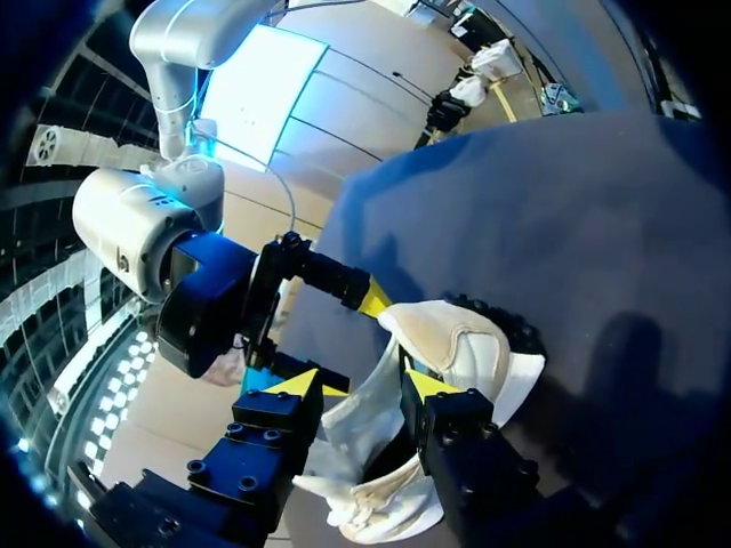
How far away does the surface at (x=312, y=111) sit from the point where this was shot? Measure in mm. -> 1647 millimeters
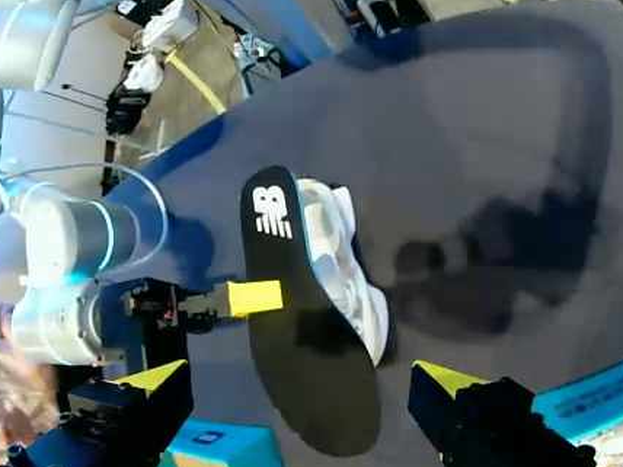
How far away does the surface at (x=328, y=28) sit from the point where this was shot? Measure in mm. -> 757 millimeters
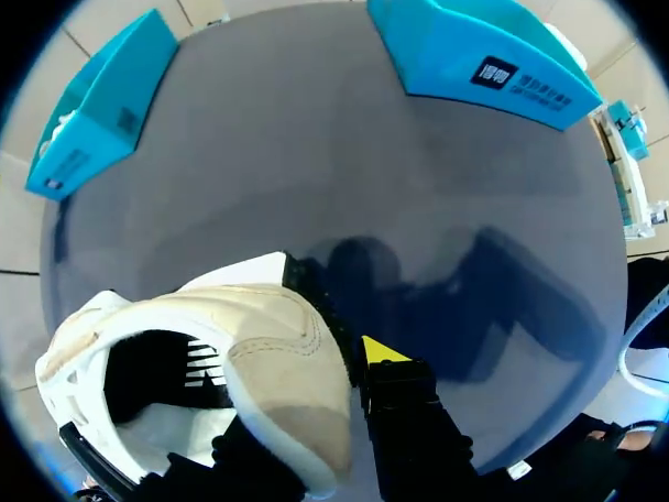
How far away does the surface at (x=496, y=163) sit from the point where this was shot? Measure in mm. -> 231 millimeters
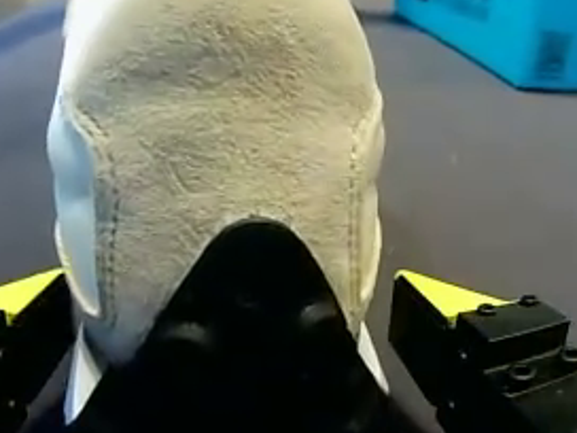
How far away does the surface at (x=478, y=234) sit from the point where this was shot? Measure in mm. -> 206 millimeters
